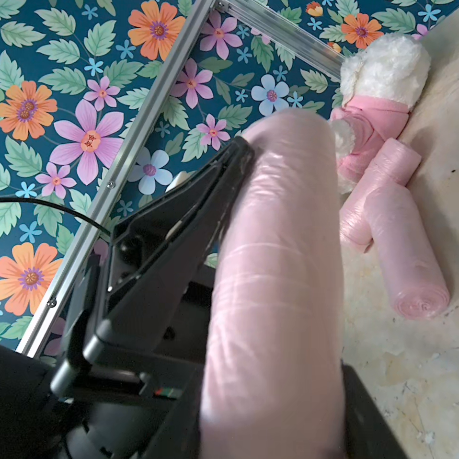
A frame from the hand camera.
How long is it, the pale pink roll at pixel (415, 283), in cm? My estimate is 13.7 cm.
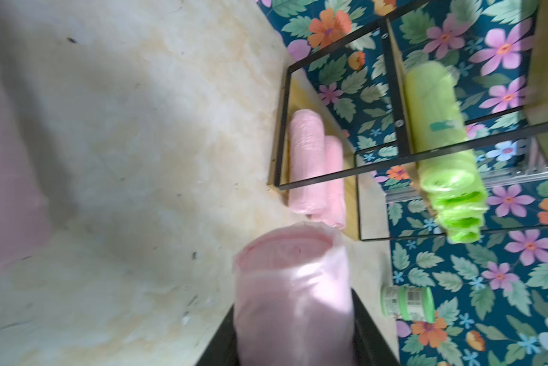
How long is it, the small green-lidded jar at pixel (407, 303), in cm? My estimate is 11.6 cm.
